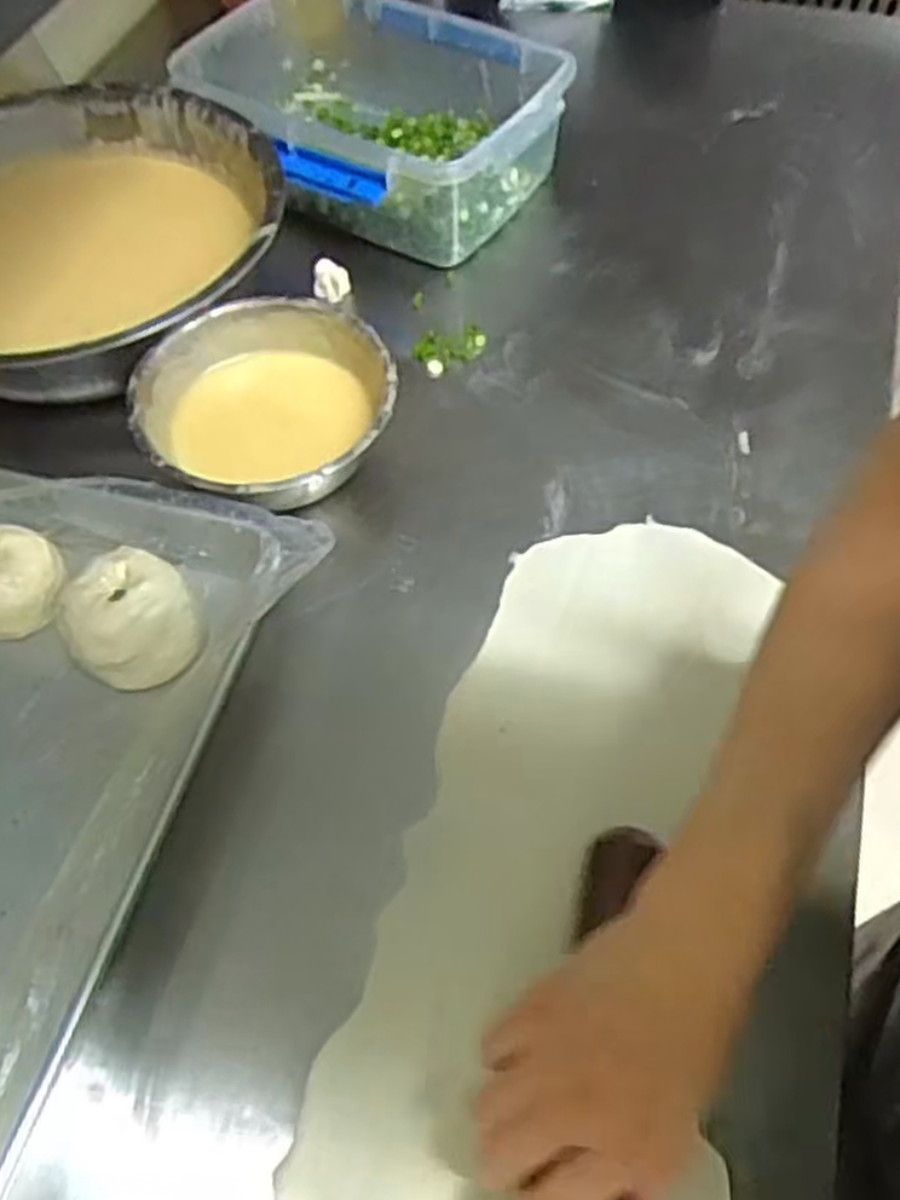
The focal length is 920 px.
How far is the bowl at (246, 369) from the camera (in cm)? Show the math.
Edge pixels: (153, 465), (385, 343)
Physical size: about 17.5 cm
Size in pixels = sqrt((385 - 153)^2 + (465 - 343)^2) = 262 px
Distance = focal length * physical size / size in pixels = 920 * 17.5 / 262 = 61.5 cm
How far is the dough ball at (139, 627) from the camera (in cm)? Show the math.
Edge pixels: (56, 620), (203, 620)
Physical size: about 8.7 cm
Size in pixels = 203 - 56 = 147 px
Distance = focal length * physical size / size in pixels = 920 * 8.7 / 147 = 54.4 cm
